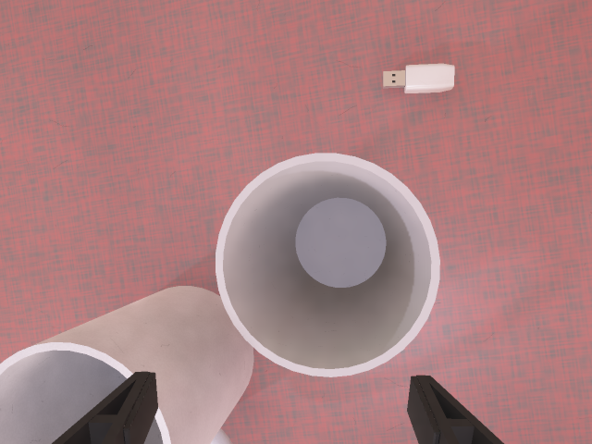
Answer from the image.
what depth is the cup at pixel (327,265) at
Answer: The cup at pixel (327,265) sits about 0.260 metres away.
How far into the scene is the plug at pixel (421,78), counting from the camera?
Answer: Approximately 0.240 metres.
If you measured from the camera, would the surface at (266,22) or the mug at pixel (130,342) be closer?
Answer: The nearer one is the mug at pixel (130,342).
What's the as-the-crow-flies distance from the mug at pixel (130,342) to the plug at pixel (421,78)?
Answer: Estimated: 0.191 metres.
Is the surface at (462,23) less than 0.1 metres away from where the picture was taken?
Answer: No.
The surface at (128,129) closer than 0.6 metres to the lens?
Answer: Yes.
